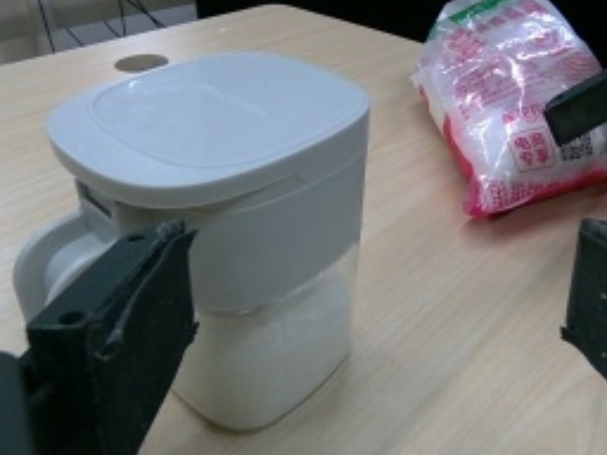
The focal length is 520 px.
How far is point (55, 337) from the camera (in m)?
0.064
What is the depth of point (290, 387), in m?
0.187
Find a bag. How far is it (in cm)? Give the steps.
Position in the image: (527, 93)
Endpoints: (439, 128), (596, 61)
Span in the image = sqrt((596 - 439)**2 + (128 - 61)**2) = 171 px
Actual span ~ 10.9 cm
Depth = focal length * actual span / span in the image = 520 * 10.9 / 171 = 33.1 cm
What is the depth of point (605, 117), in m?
0.252
